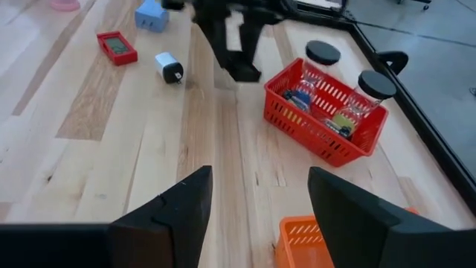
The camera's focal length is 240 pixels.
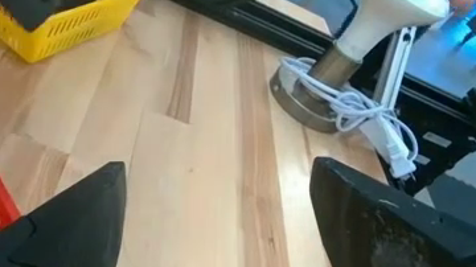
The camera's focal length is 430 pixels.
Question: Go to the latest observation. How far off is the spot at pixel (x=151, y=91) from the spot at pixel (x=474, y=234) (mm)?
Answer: 337

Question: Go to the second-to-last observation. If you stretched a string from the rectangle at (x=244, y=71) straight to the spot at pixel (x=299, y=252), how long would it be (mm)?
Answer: 215

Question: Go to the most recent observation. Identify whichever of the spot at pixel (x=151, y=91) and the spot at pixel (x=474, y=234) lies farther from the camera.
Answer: spot at pixel (x=151, y=91)

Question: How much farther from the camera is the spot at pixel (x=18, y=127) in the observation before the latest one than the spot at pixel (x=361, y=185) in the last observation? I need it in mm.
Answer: 168

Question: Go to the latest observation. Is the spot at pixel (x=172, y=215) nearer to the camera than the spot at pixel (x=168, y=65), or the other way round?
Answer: spot at pixel (x=172, y=215)

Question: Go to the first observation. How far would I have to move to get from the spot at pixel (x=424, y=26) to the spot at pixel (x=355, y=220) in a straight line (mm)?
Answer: 4687

